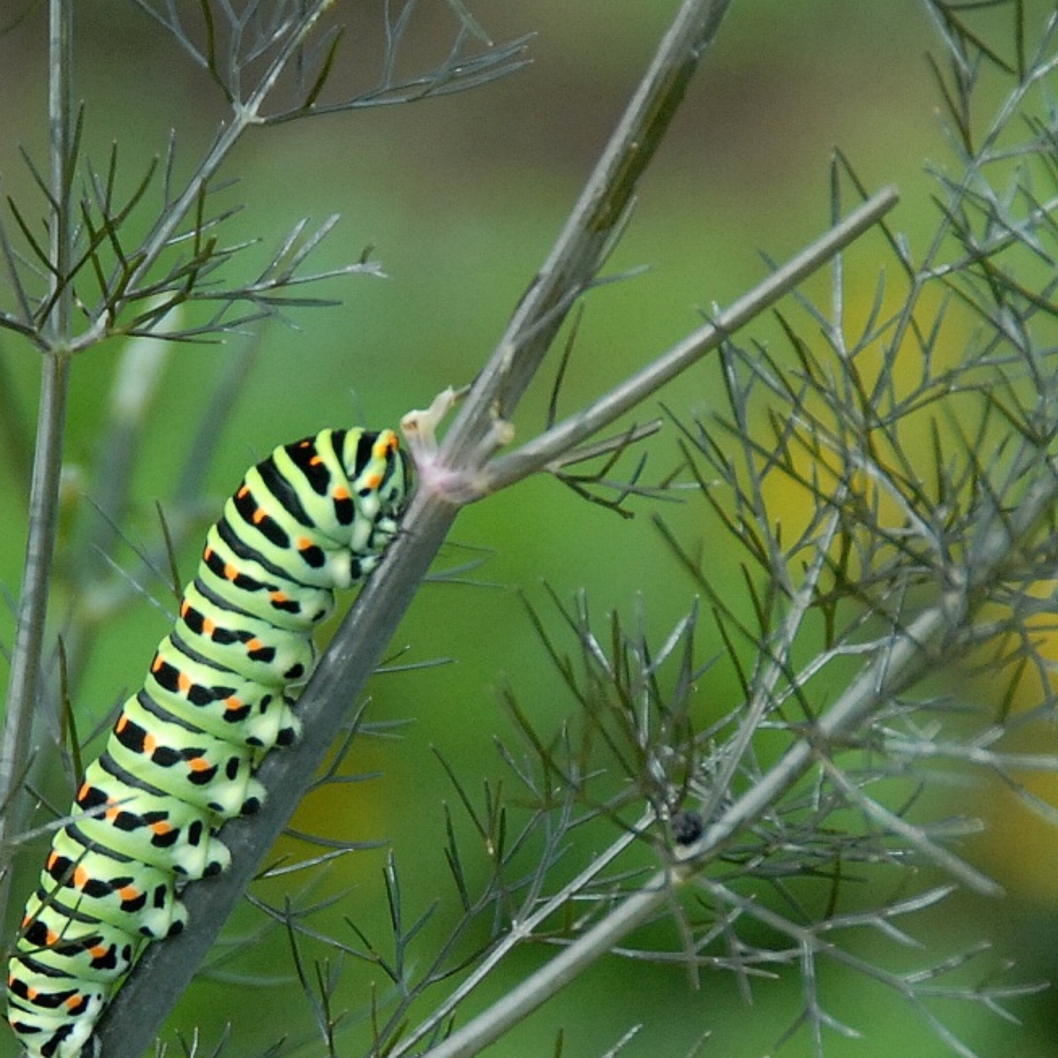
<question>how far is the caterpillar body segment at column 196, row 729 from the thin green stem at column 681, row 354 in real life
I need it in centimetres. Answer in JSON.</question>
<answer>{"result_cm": 4.4}</answer>
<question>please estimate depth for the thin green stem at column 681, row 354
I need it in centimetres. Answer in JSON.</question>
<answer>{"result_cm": 12.4}</answer>
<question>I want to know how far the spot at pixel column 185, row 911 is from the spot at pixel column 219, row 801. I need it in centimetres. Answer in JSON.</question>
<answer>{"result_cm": 0.7}</answer>
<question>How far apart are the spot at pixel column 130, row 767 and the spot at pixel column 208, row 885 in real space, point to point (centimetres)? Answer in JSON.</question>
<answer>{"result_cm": 1.5}</answer>
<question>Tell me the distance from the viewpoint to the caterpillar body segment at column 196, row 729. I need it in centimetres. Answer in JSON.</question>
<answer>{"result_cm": 15.1}</answer>
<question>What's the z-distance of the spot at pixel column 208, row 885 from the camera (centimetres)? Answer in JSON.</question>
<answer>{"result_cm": 14.3}</answer>
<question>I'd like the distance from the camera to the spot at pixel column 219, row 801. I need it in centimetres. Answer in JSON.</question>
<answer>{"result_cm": 14.6}</answer>
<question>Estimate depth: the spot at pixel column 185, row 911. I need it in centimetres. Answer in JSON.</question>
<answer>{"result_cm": 14.4}</answer>
